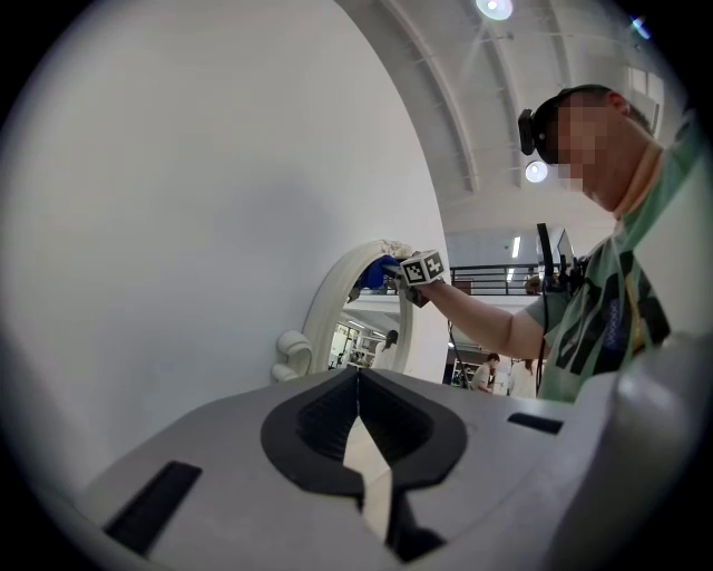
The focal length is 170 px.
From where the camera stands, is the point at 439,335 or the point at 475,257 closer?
the point at 439,335

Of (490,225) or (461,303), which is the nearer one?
(461,303)

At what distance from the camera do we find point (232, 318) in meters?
0.234

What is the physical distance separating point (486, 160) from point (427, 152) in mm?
1671

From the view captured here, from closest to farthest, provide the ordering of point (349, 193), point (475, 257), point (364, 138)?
point (349, 193), point (364, 138), point (475, 257)

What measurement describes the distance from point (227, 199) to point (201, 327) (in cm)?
20.9

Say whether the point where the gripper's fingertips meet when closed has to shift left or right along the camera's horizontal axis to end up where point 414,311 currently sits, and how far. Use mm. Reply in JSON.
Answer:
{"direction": "right", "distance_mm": 254}

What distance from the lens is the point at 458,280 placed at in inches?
148.41

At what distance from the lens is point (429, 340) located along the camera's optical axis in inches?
42.42

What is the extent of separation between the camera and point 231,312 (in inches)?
9.18

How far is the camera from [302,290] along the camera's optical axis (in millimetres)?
341

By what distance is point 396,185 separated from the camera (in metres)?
0.719

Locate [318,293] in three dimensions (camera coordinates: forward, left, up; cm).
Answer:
(36.3, 8.2, -1.8)

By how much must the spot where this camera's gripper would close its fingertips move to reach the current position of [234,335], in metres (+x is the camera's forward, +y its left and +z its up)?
(0.125, 0.206, -0.028)

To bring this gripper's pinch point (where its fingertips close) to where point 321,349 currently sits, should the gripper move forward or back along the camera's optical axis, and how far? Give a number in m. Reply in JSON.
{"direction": "forward", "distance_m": 0.203}

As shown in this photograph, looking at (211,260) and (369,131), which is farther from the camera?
(369,131)

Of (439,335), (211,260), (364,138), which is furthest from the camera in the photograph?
(439,335)

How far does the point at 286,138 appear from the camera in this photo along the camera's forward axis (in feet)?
0.963

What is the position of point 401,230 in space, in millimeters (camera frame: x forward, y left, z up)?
(738, -211, 255)

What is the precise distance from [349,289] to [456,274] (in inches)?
167.80

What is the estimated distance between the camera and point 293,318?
323mm

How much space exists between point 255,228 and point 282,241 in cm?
5.7

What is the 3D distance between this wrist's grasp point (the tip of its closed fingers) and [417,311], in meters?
0.675

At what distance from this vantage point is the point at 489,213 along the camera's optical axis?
394.9cm

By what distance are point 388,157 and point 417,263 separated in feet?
2.076

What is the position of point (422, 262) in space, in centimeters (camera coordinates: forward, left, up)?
(36.4, -15.2, 5.2)

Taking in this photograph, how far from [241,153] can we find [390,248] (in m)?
0.461
